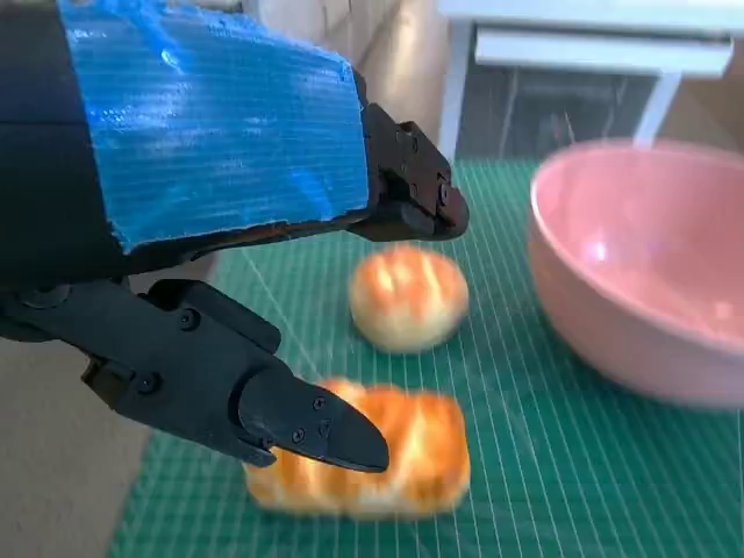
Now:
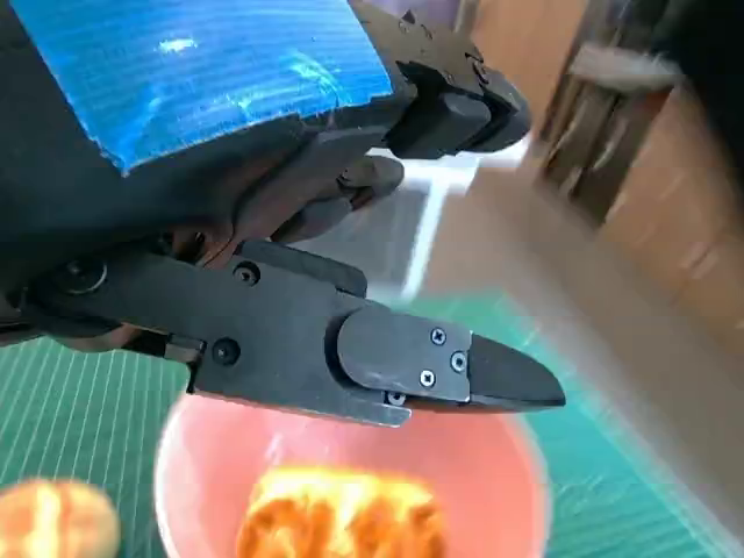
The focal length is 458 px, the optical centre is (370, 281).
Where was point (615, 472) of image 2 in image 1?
out of view
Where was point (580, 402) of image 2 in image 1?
out of view
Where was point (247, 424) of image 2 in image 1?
[560, 211]
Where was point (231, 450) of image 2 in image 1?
[551, 227]
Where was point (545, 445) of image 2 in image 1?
out of view
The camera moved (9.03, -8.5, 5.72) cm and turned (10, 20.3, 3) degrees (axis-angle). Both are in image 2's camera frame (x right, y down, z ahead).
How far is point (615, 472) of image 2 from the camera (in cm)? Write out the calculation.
In image 1: out of view, so can't triangulate
Estimated depth ≈ 38.4 cm
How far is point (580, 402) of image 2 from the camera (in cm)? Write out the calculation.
In image 1: out of view, so can't triangulate
Estimated depth ≈ 45.5 cm
